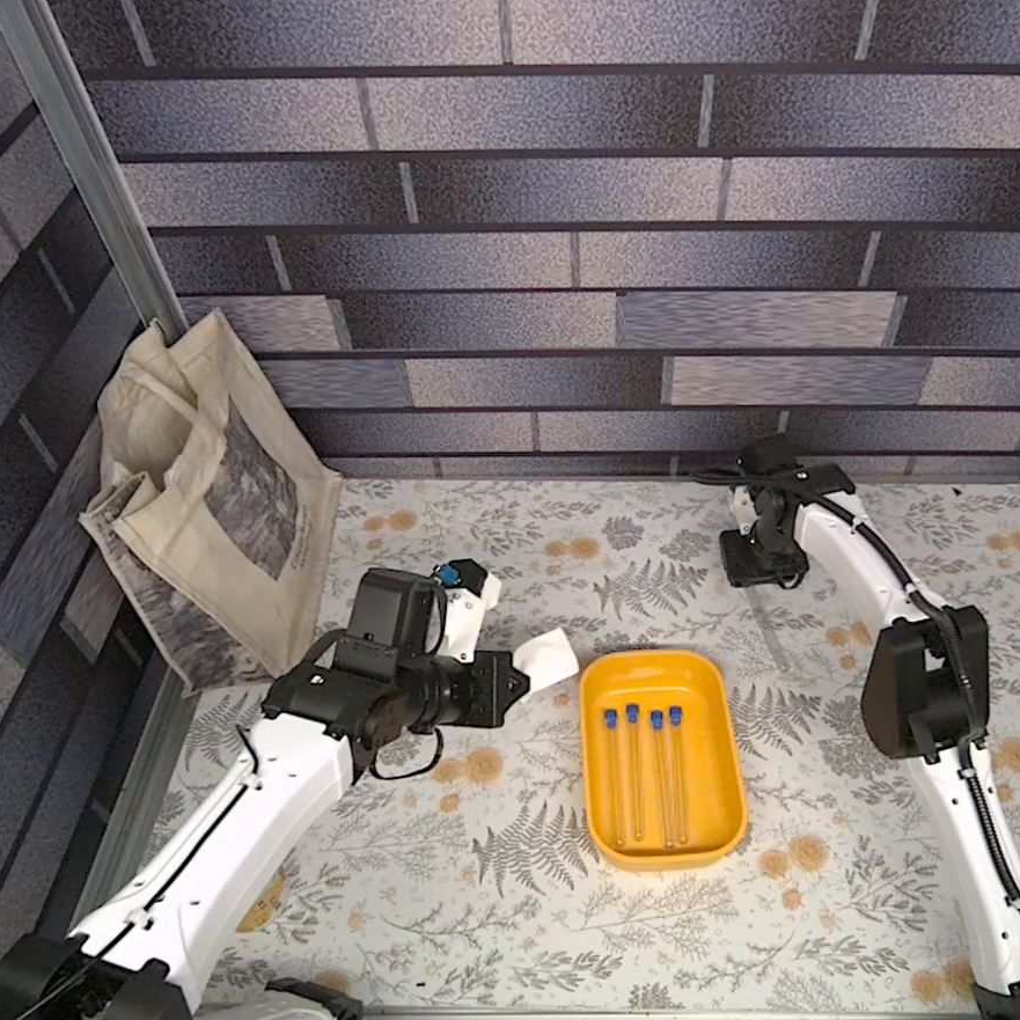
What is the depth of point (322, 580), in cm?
112.0
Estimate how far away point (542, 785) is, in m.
0.936
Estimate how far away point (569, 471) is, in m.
1.271
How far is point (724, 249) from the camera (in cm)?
100.7
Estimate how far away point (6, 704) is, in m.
0.782
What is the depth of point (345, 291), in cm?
103.9
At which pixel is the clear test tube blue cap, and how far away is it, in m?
(610, 716), 0.988 m
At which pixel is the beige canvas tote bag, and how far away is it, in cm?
(214, 515), 92.3 cm
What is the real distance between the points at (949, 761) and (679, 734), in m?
0.333
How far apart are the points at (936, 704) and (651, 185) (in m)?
0.633
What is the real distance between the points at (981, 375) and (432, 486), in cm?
78.8
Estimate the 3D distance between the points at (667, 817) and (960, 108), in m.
0.813
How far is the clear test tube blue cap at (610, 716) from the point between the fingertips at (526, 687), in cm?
19.5
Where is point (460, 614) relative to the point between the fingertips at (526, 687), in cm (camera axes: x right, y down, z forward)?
-5.3, -7.6, -7.3
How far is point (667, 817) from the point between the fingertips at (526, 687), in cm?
22.6
